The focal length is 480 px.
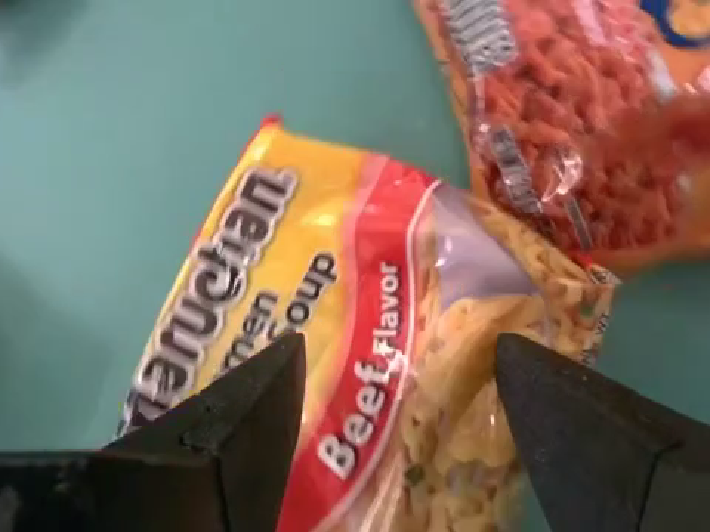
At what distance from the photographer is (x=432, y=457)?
0.096 meters

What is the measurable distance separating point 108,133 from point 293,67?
7.8 centimetres

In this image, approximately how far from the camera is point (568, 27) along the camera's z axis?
10.6cm

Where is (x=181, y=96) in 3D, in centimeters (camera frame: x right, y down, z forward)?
(-6.5, -6.4, 18.0)

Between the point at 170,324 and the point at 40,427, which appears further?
the point at 40,427

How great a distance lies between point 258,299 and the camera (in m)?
0.103

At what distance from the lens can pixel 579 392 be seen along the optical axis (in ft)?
0.246

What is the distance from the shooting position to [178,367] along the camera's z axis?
0.345 feet

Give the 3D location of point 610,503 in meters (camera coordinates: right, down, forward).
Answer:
(0.036, 0.033, 0.066)

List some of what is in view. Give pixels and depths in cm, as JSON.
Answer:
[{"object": "red-orange Spicy Chicken packet", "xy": [621, 133], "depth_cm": 9.9}, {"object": "yellow-and-red Beef Flavor packet", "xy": [324, 296], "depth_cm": 10.0}]

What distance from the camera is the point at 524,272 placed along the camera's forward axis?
96 millimetres

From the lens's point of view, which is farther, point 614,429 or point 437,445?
point 437,445

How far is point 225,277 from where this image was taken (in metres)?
0.105

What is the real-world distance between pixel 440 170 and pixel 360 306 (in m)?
0.070

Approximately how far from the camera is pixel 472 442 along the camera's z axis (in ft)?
0.316

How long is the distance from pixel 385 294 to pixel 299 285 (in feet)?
0.060

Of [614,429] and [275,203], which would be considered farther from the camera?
[275,203]

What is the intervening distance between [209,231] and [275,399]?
0.044 m
